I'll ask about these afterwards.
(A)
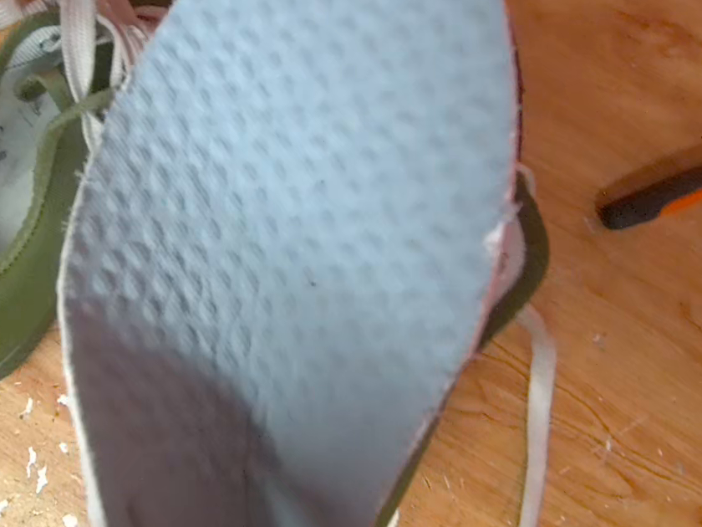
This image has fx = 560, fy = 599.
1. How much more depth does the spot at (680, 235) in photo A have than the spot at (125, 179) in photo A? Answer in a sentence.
How much farther the spot at (680, 235) in photo A is than the spot at (125, 179) in photo A from the camera: 21.7 centimetres.
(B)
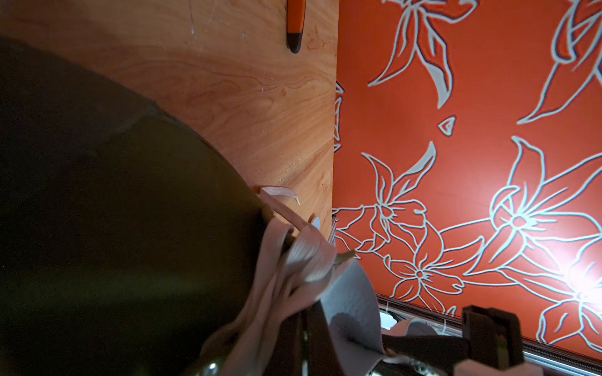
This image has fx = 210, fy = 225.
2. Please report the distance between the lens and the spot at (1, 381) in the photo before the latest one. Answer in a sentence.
Along the camera's viewing axis, the spot at (1, 381) in the photo before the latest one is 23.9 centimetres out.
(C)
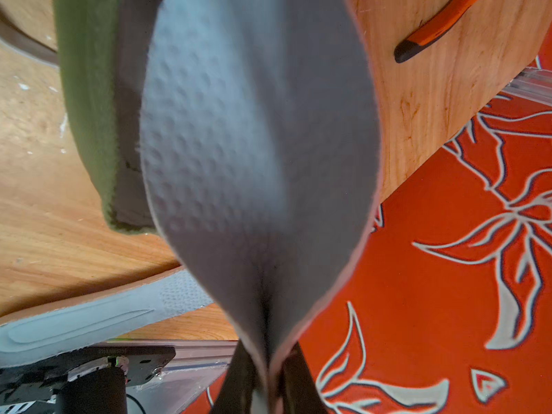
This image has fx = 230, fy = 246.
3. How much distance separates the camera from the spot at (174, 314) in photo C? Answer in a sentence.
Relative to the camera, the spot at (174, 314) in photo C sits at a depth of 27.9 centimetres.
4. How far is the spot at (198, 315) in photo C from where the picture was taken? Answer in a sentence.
From where the picture was taken, the spot at (198, 315) in photo C is about 32.5 centimetres away.
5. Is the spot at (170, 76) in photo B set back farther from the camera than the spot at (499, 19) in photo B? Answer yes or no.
No
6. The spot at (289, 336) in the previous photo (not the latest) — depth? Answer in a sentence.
From the lens, the spot at (289, 336) in the previous photo (not the latest) is about 6.8 centimetres away.
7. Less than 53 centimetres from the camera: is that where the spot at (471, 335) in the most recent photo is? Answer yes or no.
Yes
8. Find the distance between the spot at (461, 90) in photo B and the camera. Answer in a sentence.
The z-distance from the camera to the spot at (461, 90) in photo B is 45.7 centimetres.
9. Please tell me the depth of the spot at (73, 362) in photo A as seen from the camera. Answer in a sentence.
The spot at (73, 362) in photo A has a depth from the camera of 8.3 centimetres.
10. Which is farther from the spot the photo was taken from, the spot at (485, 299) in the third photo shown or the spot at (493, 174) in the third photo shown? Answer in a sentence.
Between the spot at (485, 299) in the third photo shown and the spot at (493, 174) in the third photo shown, the object deeper in the scene is the spot at (493, 174) in the third photo shown.
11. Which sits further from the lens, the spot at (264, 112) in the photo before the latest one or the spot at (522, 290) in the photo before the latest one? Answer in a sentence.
Out of the spot at (522, 290) in the photo before the latest one and the spot at (264, 112) in the photo before the latest one, the one further from the camera is the spot at (522, 290) in the photo before the latest one.
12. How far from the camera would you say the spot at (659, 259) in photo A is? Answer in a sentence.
Along the camera's viewing axis, the spot at (659, 259) in photo A is 29.9 centimetres out.
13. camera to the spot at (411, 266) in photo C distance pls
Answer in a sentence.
Seen from the camera, the spot at (411, 266) in photo C lies at a depth of 42.9 centimetres.
